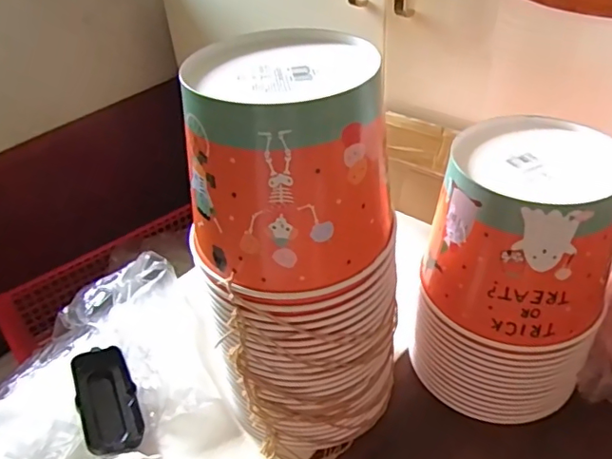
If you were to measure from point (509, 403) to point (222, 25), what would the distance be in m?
0.88

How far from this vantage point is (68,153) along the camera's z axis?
113.4 centimetres

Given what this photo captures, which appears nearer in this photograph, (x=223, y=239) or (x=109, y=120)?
(x=223, y=239)

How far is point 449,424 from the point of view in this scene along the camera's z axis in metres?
0.50

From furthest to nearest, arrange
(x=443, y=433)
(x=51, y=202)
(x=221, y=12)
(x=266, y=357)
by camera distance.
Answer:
(x=51, y=202), (x=221, y=12), (x=443, y=433), (x=266, y=357)

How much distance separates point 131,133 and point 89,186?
15.9 centimetres

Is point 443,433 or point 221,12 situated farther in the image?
point 221,12

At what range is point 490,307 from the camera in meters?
0.44

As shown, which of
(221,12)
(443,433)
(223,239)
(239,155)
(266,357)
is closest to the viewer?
(239,155)

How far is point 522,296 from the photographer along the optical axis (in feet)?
1.38

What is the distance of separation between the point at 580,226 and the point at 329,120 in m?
0.19

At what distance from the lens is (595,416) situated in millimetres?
495

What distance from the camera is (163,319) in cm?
57.1

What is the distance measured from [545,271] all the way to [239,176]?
236 mm

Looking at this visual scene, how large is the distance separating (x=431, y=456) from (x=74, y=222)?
1.08m

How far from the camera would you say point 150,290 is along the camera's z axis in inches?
23.04

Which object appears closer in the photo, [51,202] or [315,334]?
[315,334]

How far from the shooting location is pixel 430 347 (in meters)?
0.52

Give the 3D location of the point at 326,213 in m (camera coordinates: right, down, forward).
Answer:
(0.013, -0.010, 0.352)

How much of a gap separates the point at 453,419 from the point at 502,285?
0.518 ft

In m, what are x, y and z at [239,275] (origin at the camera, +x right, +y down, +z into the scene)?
(-0.047, 0.032, 0.382)

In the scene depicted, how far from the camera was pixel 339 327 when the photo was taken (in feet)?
1.35

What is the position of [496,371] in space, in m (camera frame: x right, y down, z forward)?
(0.168, 0.125, 0.478)
